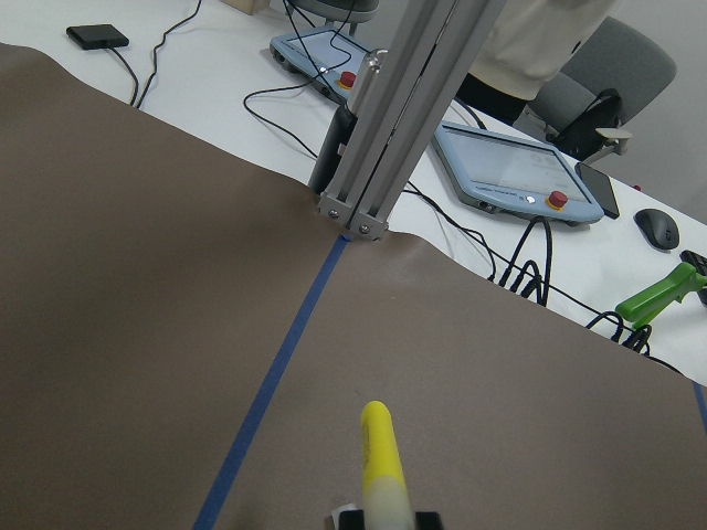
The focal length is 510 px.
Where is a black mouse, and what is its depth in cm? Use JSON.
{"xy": [658, 226], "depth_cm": 99.1}
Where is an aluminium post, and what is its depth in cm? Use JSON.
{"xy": [387, 112], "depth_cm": 42.1}
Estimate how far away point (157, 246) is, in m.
0.402
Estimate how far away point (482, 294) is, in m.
0.510
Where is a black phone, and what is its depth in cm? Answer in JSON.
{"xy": [598, 189], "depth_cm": 103.8}
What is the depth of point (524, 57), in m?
1.203
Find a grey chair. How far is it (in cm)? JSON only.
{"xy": [619, 78], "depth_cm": 193.0}
